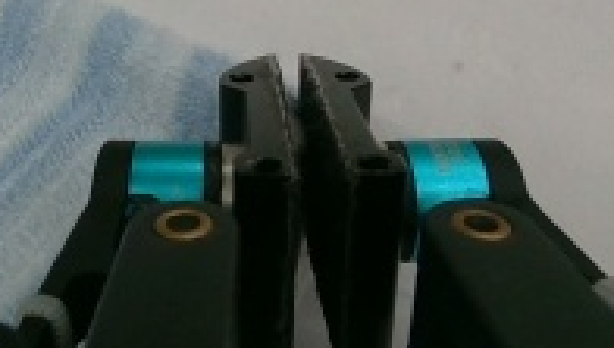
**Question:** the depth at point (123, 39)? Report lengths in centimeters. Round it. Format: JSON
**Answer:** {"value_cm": 11}

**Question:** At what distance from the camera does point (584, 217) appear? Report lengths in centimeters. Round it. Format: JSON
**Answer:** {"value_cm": 11}

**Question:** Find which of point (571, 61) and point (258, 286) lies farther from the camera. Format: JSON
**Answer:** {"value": "point (571, 61)"}

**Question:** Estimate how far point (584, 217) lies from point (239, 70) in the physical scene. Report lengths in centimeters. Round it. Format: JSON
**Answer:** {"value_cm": 6}

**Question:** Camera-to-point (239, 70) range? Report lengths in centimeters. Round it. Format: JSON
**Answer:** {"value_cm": 10}

